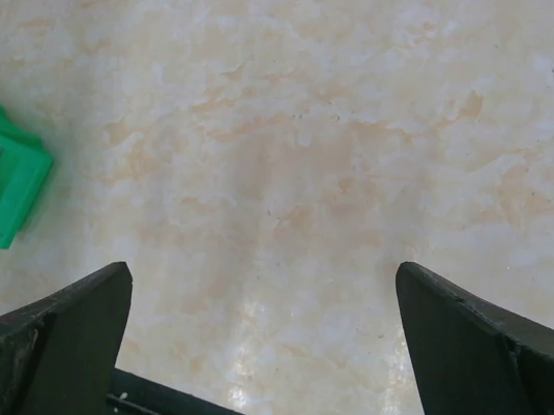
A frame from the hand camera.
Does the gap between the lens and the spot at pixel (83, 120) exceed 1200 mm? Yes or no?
No
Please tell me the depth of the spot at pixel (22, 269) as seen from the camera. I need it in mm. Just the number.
524
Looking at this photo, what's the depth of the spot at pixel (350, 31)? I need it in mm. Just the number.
382
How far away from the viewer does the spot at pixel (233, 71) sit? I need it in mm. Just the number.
428
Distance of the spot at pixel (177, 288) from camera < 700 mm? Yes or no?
Yes
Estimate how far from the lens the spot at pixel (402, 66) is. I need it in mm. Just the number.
361
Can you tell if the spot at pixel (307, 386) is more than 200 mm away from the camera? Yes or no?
Yes
